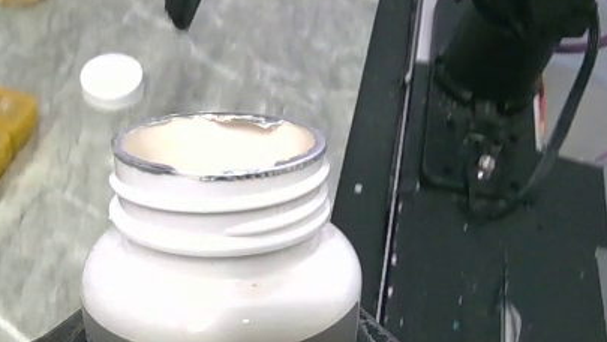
[request] How wide does the round white cap measure? No need to be exact.
[reply] 39 mm
[request] distance camera the white pill bottle
No need to be exact.
[reply] 86 mm
